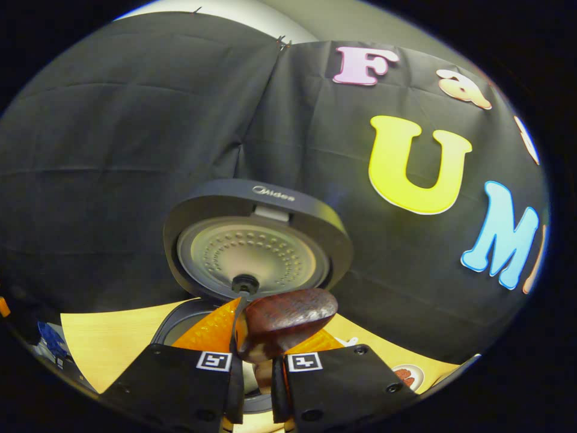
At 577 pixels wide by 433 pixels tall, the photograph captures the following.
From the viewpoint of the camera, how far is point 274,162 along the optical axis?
2.390ft

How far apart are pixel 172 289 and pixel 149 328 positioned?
0.703 meters

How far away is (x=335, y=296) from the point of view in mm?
685

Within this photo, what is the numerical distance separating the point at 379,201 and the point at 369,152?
0.620 ft

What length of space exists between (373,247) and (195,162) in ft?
2.977

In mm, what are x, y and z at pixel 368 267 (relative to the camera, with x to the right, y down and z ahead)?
(295, 203, 636)

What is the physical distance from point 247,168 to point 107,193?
0.637 meters

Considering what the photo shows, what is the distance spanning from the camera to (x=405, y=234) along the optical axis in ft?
1.896

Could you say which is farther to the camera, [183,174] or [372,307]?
[183,174]

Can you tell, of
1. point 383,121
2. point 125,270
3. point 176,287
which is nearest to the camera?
point 383,121

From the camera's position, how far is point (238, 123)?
29.81 inches

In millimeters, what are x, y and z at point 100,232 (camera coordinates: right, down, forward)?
(-814, 74, 534)

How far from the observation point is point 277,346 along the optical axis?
0.062 m

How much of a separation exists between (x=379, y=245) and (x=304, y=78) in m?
0.835

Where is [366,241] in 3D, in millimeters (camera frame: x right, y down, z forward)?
(276, 96, 634)

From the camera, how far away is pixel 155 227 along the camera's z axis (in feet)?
2.572

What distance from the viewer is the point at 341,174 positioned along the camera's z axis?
0.636m

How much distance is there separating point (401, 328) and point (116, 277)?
136.8 cm

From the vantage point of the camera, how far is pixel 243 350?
0.207ft

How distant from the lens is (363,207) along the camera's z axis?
0.624 meters

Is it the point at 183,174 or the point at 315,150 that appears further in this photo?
the point at 183,174

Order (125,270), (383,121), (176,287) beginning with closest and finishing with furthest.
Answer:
(383,121) < (125,270) < (176,287)
